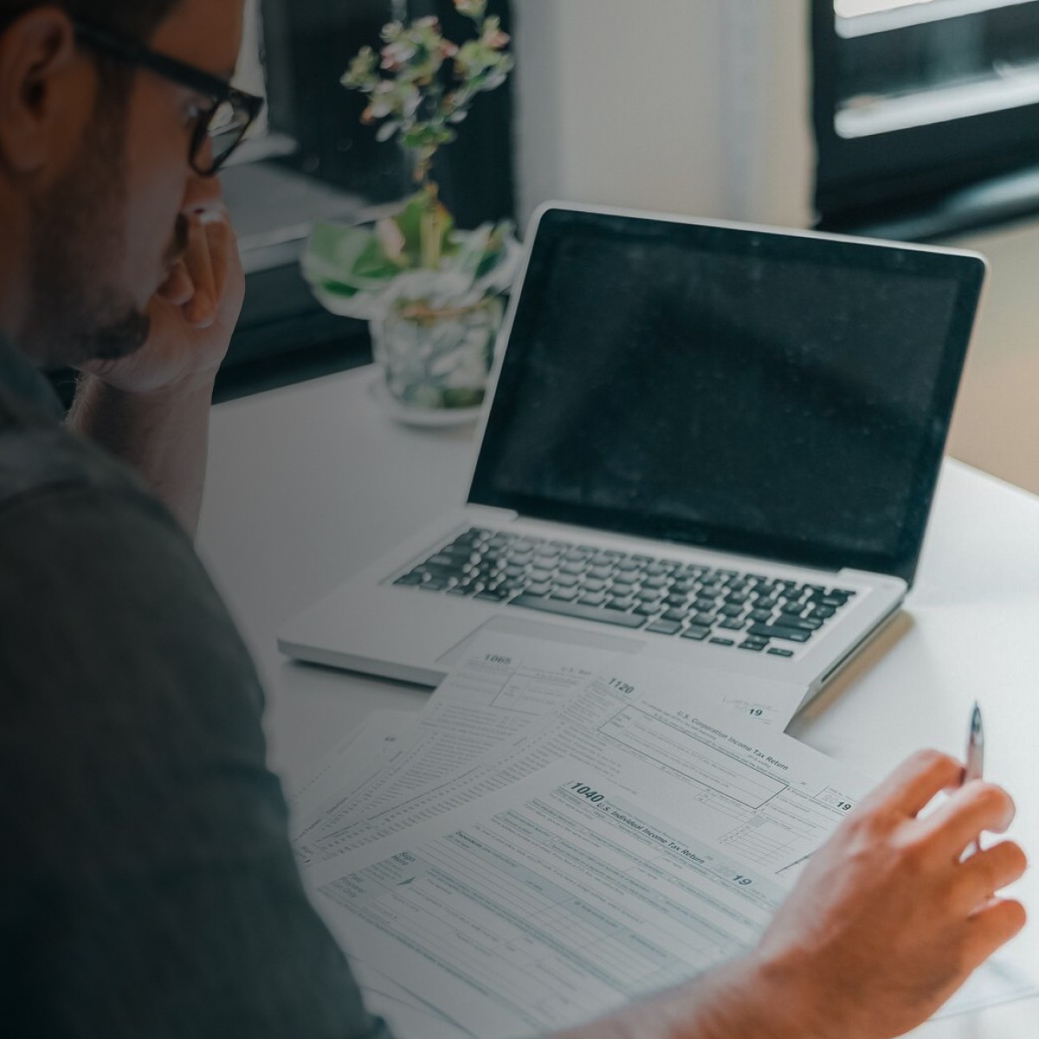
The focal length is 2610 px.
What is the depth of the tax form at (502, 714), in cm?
153.0
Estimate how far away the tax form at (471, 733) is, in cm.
155.3
